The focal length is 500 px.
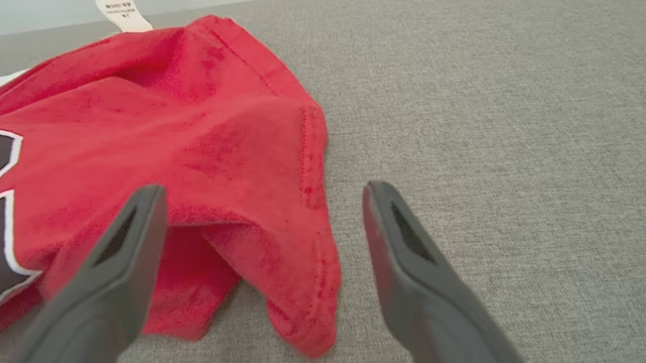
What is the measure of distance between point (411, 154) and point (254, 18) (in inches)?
8.49

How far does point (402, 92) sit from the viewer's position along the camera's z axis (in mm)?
281

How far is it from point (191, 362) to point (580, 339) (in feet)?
0.442

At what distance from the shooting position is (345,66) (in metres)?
0.308

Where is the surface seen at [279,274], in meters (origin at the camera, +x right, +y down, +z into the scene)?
(-0.014, 0.031, 0.163)

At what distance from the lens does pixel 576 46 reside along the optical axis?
0.311 m

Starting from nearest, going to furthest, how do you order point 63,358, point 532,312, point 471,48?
point 63,358 → point 532,312 → point 471,48

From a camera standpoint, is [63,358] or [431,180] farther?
[431,180]

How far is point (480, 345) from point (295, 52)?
279 mm

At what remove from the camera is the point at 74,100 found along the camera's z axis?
0.755 feet

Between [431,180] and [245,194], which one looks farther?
[431,180]

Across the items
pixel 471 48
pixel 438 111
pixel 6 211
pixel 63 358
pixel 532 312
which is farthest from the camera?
pixel 471 48

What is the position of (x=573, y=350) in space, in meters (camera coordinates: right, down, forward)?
(0.083, 0.056, 0.170)

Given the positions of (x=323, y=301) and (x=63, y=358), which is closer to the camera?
(x=63, y=358)

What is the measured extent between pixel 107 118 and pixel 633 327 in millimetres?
230

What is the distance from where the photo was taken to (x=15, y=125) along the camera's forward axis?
0.682 feet

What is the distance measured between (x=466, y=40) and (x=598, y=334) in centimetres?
20.6

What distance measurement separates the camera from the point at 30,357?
0.217ft

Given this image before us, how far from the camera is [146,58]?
0.278 m

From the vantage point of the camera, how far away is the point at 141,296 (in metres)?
0.090

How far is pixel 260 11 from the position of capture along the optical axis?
40.8 cm

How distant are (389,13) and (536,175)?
198mm

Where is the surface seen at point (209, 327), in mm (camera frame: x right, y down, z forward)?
(-43, 55, 183)
